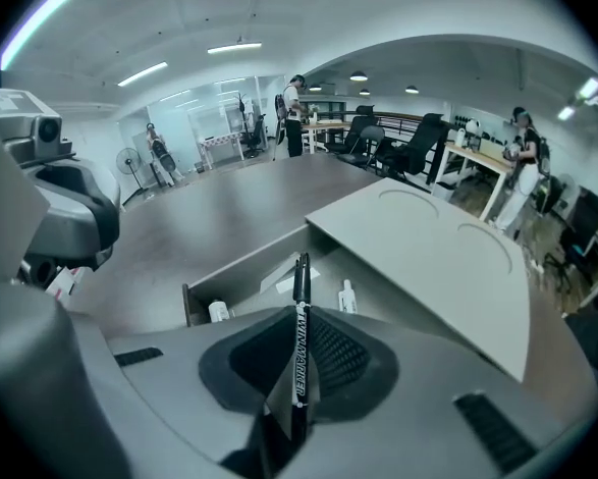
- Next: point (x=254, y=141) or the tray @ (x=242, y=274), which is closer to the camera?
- I'd say the tray @ (x=242, y=274).
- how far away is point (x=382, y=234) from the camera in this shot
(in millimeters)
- I'd say 134 mm.
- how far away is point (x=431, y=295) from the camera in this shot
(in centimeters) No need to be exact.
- Depth: 8 cm.
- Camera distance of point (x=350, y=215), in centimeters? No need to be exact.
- I'd estimate 16 cm.
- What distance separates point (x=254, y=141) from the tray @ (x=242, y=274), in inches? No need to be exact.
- Approximately 191 in.
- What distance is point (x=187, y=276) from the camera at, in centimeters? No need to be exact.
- 18 cm from the camera.
